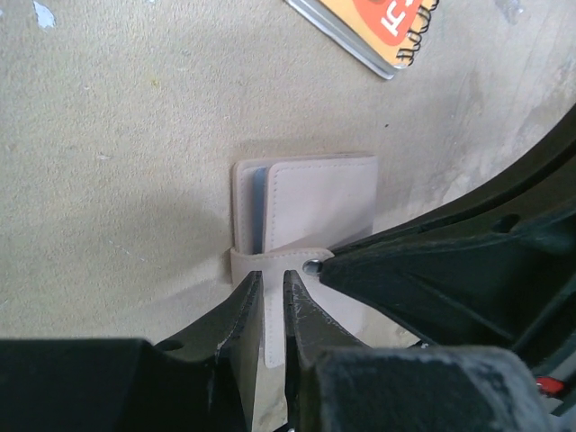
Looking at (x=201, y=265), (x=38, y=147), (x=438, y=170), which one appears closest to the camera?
(x=38, y=147)

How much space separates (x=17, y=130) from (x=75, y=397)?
0.119m

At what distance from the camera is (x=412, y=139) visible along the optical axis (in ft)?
0.715

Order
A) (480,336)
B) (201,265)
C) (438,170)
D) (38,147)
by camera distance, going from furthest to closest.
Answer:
(438,170) → (201,265) → (480,336) → (38,147)

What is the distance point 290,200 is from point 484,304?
9.0 centimetres

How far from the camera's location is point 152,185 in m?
0.141

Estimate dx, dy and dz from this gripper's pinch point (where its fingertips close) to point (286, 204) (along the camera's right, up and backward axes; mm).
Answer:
(6, 31, -10)

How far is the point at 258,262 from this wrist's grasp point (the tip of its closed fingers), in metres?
0.014

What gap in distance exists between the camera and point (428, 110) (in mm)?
219

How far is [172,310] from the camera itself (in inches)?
6.31

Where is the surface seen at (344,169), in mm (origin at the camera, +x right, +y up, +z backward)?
(25, 24, -169)

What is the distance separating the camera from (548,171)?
4.70 inches

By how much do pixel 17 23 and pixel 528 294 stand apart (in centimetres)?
19.2

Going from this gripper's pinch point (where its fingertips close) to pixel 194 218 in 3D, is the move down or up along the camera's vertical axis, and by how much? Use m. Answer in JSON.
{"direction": "up", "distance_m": 0.025}

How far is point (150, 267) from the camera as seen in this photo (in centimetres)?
15.0

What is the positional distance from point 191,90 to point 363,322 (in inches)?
7.01

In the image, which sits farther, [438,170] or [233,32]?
[438,170]

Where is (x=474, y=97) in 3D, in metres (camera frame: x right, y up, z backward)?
(0.127, 0.084, -0.241)

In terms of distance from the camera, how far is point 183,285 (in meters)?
0.160

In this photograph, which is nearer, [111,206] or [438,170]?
[111,206]

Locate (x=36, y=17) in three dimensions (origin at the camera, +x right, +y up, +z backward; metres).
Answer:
(-0.081, 0.063, -0.109)

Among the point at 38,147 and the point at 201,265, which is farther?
the point at 201,265

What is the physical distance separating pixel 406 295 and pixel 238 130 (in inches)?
4.05

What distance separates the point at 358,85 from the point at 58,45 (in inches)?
5.23

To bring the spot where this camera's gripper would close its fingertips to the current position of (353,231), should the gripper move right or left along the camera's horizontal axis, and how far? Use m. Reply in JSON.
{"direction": "right", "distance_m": 0.040}

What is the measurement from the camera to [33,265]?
0.413 ft

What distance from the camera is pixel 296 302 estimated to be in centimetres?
10.5
